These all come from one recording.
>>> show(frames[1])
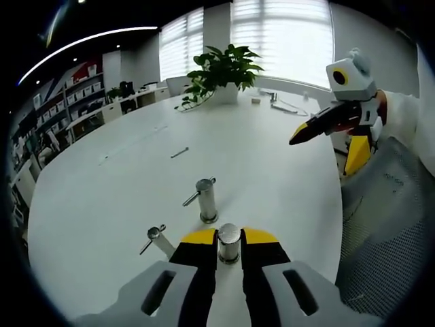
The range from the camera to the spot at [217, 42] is 77.8 in.
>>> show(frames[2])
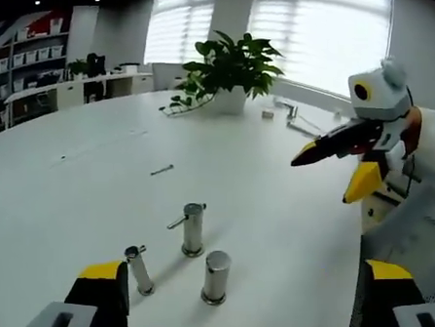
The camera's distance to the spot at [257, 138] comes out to 24.5 in.
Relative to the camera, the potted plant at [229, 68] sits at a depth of 29.9 in.
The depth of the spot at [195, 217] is 7.8 in.
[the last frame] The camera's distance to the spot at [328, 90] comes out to 79.8 in.
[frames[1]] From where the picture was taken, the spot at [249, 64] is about 23.8 in away.
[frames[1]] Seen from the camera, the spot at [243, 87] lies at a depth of 30.7 in.
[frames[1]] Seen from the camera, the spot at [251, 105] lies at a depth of 29.9 in.
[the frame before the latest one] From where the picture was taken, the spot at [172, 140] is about 15.6 in away.
